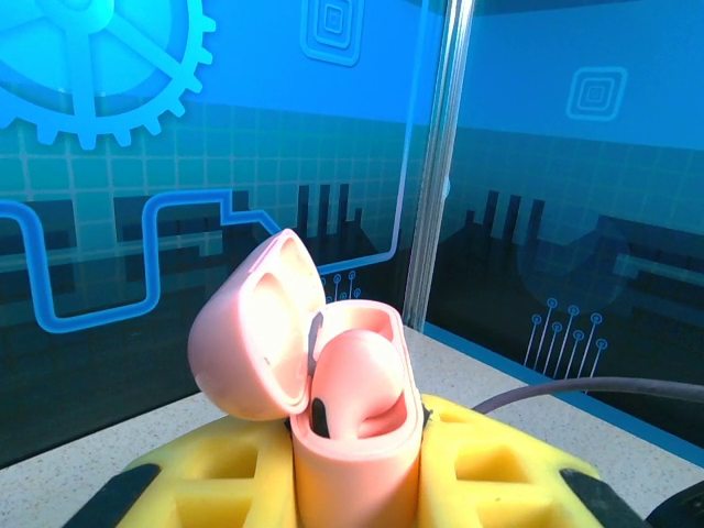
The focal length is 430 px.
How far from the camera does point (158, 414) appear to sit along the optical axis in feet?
1.88

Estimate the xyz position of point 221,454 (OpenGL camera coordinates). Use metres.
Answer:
(-0.021, -0.031, -0.068)

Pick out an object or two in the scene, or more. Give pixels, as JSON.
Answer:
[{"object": "purple cable", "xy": [583, 385]}]

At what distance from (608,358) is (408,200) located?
1.461 feet

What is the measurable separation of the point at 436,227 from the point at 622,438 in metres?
0.47

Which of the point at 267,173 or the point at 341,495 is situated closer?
the point at 341,495

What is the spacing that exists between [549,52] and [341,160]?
1.238ft

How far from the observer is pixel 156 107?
48.5 cm

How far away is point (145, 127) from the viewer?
48.2cm

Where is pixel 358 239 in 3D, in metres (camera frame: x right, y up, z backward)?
(0.011, 0.044, -0.783)

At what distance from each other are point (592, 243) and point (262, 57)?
573mm

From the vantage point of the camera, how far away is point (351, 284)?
0.80 m

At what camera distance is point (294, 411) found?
0.209ft

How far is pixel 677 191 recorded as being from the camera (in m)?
0.60

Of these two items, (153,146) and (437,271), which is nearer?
(153,146)

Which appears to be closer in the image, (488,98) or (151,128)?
(151,128)

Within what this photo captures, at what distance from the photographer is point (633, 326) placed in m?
0.66

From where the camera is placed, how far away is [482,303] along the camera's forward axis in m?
0.85
